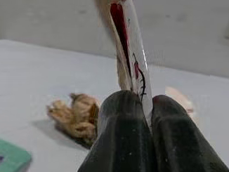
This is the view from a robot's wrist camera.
**Question:** Is the gap between the camera and point (227, 70) smaller than 110 centimetres? Return JSON.
**Answer:** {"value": true}

**Question:** Tell me the distance from the viewpoint to the red wrapper near (127, 44). (in centimeters) Return JSON.
**Answer:** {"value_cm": 10.4}

**Question:** What's the z-distance of point (43, 162) from the camera? (in centimeters) Return JSON.
**Answer:** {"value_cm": 31.1}

**Question:** Of point (2, 142) and point (21, 48), which is a longer way from the camera? Return JSON.
**Answer:** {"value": "point (21, 48)"}

**Question:** Can you tell if point (196, 1) is more than 100 centimetres away from the camera? Return JSON.
**Answer:** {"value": false}

**Question:** Relative to the camera, is point (33, 52) nearer than point (14, 107)? Return JSON.
**Answer:** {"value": false}

